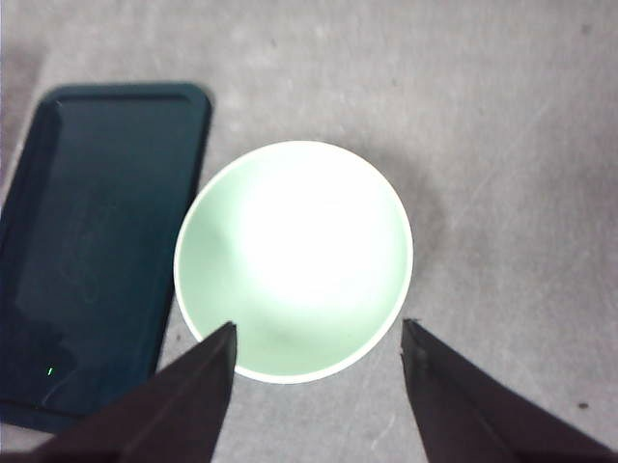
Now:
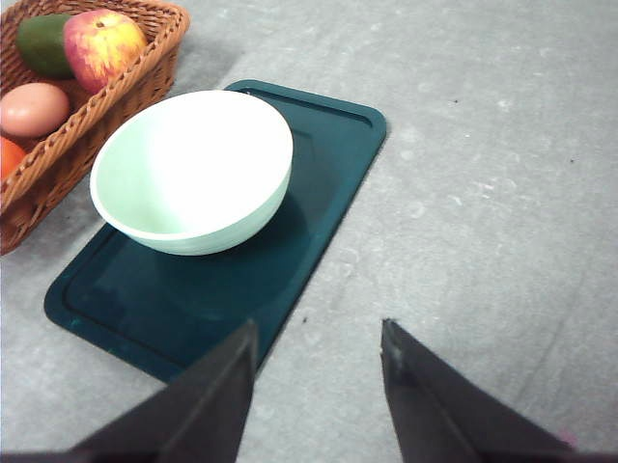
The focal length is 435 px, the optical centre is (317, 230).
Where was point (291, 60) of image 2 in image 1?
[97, 43]
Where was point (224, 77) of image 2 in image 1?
[36, 89]
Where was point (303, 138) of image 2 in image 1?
[130, 145]
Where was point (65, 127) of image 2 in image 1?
out of view
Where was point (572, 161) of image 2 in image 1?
[394, 82]
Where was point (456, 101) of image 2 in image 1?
[273, 42]
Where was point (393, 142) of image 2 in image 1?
[220, 114]
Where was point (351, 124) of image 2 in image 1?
[174, 108]
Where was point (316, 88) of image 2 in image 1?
[130, 72]
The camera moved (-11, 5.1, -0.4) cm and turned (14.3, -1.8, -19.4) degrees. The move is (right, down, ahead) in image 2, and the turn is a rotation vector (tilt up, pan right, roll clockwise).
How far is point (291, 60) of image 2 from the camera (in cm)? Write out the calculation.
Same point in image 1: (97, 43)
Lens distortion: small
With the camera's turn undone = (97, 43) rotated by (-14.3, 1.8, 19.4) degrees = (181, 109)
Shift in x = 181 − 291 = -110 px
Pixels from centre = 181 − 317 = -136 px
Depth = (focal length × move right − pixels from centre × move ahead) ÷ shift = (435 × (-11) − (-136) × (-0.4)) ÷ (-110) = (-4785 − 54.4) ÷ (-110) = -4839.4 ÷ (-110) = 44.0 cm
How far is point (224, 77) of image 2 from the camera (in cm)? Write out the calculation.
Same point in image 1: (36, 89)
Lens distortion: small
With the camera's turn undone = (36, 89) rotated by (-14.3, 1.8, 19.4) degrees = (113, 127)
Shift in x = 113 − 224 = -111 px
Pixels from centre = 113 − 317 = -204 px
Depth = (focal length × move right − pixels from centre × move ahead) ÷ shift = (435 × (-11) − (-204) × (-0.4)) ÷ (-111) = (-4785 − 81.6) ÷ (-111) = -4866.6 ÷ (-111) = 43.8 cm
